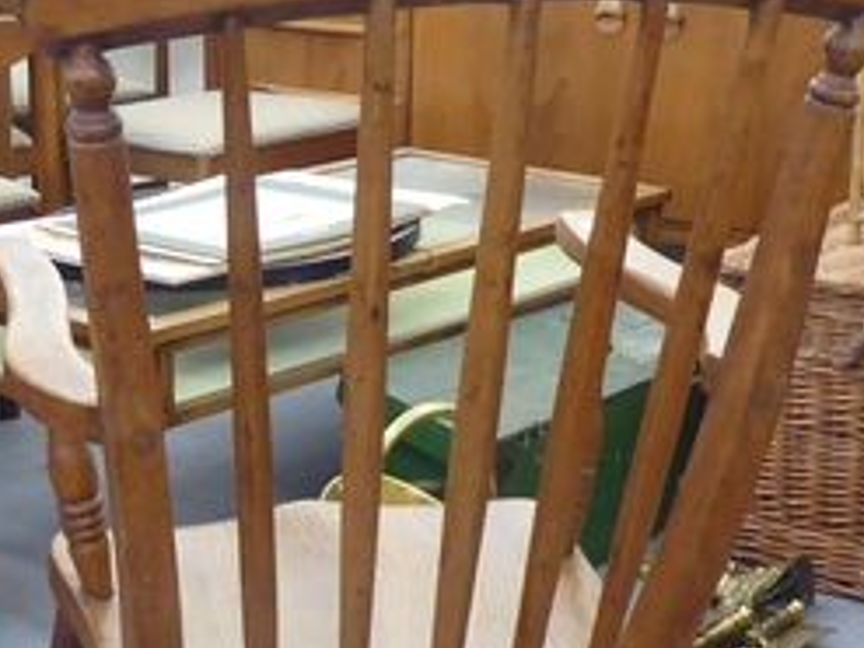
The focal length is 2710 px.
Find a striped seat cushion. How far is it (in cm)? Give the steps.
Pixel: (208, 120)
Edges: (127, 127), (355, 113)
Size in the image = sqrt((355 - 127)**2 + (127 - 113)**2) = 228 px
Actual size ~ 32.6 cm
Distance from the camera = focal length * actual size / size in the image = 2710 * 32.6 / 228 = 387.5 cm
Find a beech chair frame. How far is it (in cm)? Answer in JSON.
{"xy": [459, 593], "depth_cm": 175.0}
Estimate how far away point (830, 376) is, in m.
2.886
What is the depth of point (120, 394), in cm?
167.9
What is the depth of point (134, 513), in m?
1.713
